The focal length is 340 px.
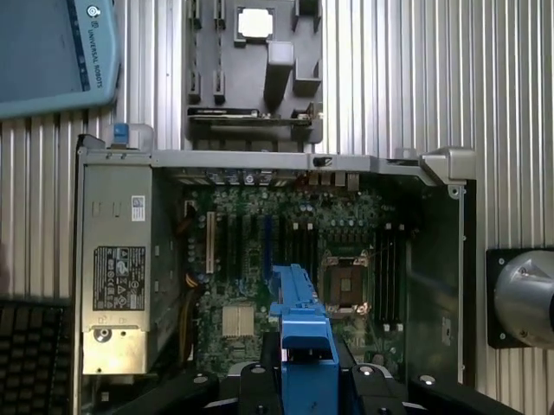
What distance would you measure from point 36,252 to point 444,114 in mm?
656

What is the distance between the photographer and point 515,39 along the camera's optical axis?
0.553m

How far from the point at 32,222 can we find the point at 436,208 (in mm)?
562

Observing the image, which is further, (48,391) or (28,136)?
(28,136)

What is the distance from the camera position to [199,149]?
0.506 metres

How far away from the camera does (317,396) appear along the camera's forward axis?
104 mm

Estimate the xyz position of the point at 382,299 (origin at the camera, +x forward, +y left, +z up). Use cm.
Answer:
(50.6, -15.8, -13.1)

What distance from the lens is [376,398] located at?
0.278 feet

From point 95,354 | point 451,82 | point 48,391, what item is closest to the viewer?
point 95,354

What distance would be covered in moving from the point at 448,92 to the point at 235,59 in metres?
0.340

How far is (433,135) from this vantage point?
1.754ft

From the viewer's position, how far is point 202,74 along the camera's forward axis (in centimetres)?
49.9

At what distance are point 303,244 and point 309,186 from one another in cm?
8.5

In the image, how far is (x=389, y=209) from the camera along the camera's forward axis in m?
0.510

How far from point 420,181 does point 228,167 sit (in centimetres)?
22.1

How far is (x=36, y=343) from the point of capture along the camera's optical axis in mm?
460

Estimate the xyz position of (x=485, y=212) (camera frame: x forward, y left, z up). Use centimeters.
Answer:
(54.3, -33.6, -0.1)

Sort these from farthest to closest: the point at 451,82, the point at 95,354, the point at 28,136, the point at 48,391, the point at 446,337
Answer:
the point at 451,82 → the point at 28,136 → the point at 48,391 → the point at 446,337 → the point at 95,354

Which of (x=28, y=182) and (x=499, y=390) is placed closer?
(x=28, y=182)

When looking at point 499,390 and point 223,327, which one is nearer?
point 223,327

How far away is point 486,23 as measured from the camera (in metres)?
0.549

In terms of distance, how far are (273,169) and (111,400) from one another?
311 millimetres

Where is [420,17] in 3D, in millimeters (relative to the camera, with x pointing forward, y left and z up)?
(539, -230, 311)
